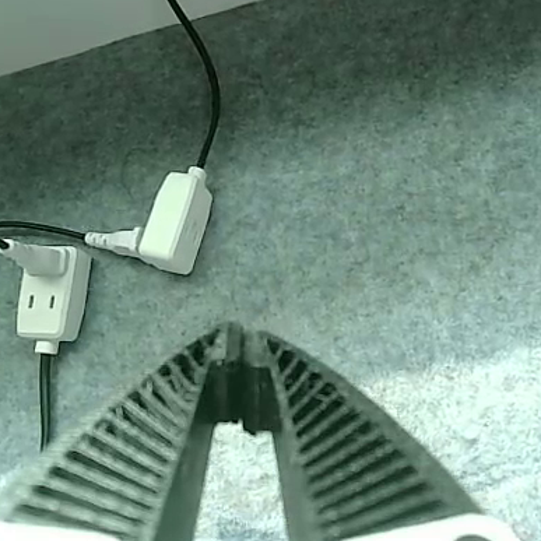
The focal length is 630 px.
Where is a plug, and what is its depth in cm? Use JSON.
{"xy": [51, 301], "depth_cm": 33.5}
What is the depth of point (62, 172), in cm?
38.3
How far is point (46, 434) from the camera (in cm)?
31.9
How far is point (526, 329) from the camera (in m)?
0.305
